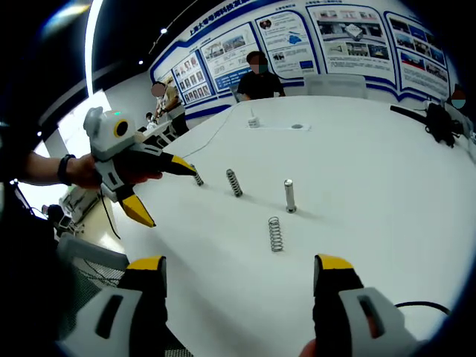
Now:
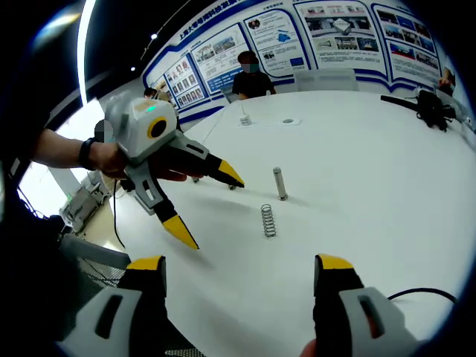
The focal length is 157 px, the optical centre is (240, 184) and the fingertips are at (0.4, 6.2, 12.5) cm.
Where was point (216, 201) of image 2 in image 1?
[222, 207]
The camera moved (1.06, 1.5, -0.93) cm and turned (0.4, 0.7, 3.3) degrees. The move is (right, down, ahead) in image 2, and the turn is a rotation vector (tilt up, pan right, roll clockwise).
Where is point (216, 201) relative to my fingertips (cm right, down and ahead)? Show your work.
Match in image 1: (222, 207)
Lens distortion: small
Corrected for the turn = (222, 207) rotated by (-0.4, -0.7, -3.3) degrees = (221, 209)
Shift in y = 209 - 201 = 8 px, too small to triangulate
Estimated depth ~ 30.3 cm
Right of the camera = (x - centre x) * depth / focal length = (216 - 240) * 30.3 / 157 = -4.6 cm
Down from the camera = (y - centre y) * depth / focal length = (201 - 184) * 30.3 / 157 = 3.3 cm
Offset = (right, down, depth) - fingertips = (-4.6, 3.3, 30.3) - (0.4, 6.2, 12.5) = (-5.0, -2.9, 17.8) cm
Between the fingers? no
